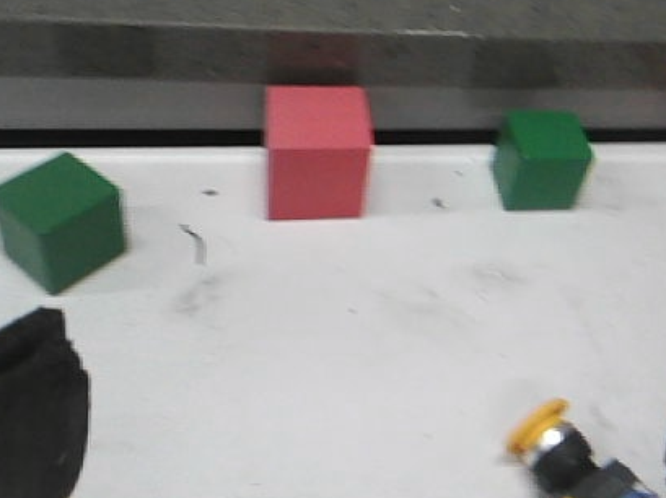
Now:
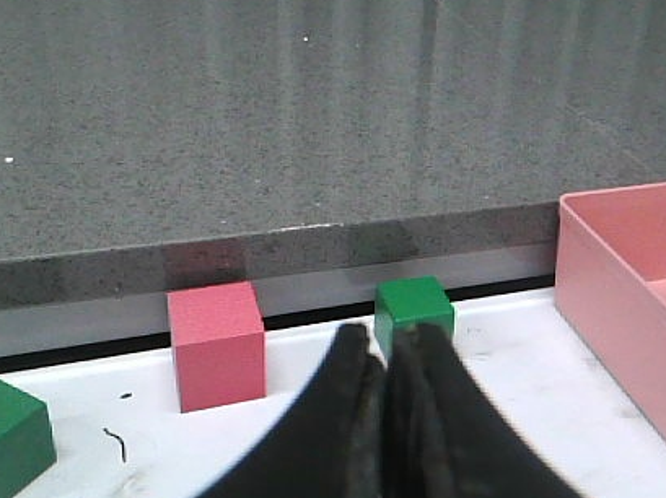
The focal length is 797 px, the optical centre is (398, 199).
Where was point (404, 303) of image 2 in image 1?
[537, 139]
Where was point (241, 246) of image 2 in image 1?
[360, 45]
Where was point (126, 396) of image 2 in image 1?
[208, 193]
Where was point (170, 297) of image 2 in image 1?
[269, 91]
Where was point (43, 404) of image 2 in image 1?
[117, 189]
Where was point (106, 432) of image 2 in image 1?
[183, 228]
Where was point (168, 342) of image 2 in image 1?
[259, 141]
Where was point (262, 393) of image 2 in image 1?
[358, 213]
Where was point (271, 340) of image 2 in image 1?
[374, 157]
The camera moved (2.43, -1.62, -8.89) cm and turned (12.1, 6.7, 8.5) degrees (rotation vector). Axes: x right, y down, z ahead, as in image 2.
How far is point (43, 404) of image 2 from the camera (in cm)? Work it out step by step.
Match in image 1: (117, 189)
Lens distortion: small
Corrected for the turn = (117, 189) rotated by (-12.1, -6.7, -8.5) degrees = (13, 416)
Parallax in x = 13 - 43 = -30 px
Pixels from centre = 13 - 398 = -385 px
Depth = (focal length * move right - pixels from centre * move ahead) / parallax = (797 * 2.43 - (-385) * (-8.89)) / (-30) = (1936.71 - 3422.65) / (-30) = -1485.94 / (-30) = 49.5 cm
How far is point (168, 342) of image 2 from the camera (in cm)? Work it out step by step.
Match in image 1: (259, 141)
Lens distortion: small
Corrected for the turn = (259, 141) rotated by (-12.1, -6.7, -8.5) degrees = (164, 340)
Parallax in x = 164 - 168 = -4 px, too small to triangulate
Depth by eye: about 61.7 cm
